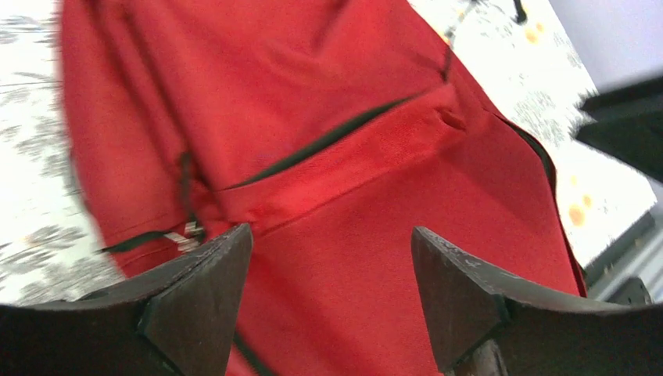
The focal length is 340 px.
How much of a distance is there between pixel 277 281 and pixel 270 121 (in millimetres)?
109

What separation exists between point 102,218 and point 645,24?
31.10 inches

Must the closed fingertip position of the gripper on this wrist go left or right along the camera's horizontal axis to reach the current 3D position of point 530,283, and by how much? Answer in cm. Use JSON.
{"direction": "right", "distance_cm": 5.2}

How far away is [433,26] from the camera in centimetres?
46.6

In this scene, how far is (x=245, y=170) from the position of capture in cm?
21.0

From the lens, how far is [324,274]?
228 millimetres

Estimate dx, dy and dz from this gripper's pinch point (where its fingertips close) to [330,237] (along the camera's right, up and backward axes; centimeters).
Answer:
(0.0, -1.4, -8.8)

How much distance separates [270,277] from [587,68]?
70.3cm

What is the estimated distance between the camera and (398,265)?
24.1 centimetres

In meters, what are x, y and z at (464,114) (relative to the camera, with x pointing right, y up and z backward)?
(0.118, 0.069, -0.303)

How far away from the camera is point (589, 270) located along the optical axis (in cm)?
47.6

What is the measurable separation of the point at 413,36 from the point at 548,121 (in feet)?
1.122

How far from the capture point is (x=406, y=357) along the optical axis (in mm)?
225

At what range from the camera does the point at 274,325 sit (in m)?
0.211

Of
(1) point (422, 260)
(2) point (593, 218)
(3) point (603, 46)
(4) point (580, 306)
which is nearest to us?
(4) point (580, 306)

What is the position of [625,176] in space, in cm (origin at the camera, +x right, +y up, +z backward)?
(49.5, 2.5, -56.2)

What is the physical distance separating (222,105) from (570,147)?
53.6 cm

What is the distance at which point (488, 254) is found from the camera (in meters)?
0.244

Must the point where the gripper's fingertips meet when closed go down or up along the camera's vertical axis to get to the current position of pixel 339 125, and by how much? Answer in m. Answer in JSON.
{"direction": "up", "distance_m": 0.064}

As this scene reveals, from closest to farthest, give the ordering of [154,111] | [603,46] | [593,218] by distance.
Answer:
[154,111]
[593,218]
[603,46]

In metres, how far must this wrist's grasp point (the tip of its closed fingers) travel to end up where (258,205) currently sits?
0.075

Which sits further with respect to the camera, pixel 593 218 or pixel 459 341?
pixel 593 218

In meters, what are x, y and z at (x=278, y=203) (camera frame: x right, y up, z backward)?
(-0.035, -0.008, -0.219)

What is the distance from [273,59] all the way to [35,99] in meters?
0.186

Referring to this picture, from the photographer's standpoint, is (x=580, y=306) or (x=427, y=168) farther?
(x=427, y=168)

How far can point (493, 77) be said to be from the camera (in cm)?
49.0

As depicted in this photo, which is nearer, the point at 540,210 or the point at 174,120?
the point at 174,120
